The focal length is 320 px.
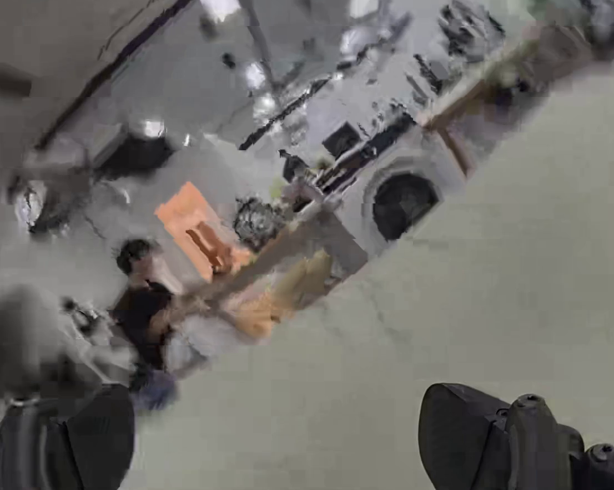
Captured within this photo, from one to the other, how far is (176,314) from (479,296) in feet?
4.856

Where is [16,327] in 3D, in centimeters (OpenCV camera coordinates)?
(-477.2, 142.9, 362.0)

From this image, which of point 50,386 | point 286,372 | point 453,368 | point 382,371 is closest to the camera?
point 453,368

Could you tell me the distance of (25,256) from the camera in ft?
12.748

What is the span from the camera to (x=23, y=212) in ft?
14.061

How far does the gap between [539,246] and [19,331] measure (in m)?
6.221

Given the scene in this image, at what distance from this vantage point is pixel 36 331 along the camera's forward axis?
3706 mm

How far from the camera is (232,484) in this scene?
1.269ft

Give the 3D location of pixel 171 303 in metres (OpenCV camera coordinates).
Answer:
(-0.761, 0.337, 1.655)

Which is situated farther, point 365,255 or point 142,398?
point 365,255

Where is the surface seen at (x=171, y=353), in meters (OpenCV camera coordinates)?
(-0.746, 0.614, 1.588)

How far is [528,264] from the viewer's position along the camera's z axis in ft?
1.452

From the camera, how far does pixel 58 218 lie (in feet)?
16.138

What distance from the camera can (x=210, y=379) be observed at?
33.21 inches

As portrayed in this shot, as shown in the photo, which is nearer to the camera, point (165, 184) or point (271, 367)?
point (271, 367)

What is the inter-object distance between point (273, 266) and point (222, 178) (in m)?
5.085

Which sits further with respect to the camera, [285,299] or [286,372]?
[285,299]

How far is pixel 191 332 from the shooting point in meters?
1.534

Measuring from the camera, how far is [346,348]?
0.607 metres

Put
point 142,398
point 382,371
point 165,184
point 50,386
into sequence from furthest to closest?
point 165,184
point 50,386
point 142,398
point 382,371

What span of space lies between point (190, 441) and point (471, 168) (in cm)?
163.2

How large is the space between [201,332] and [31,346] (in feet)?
15.376

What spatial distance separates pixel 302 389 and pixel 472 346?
0.316 meters
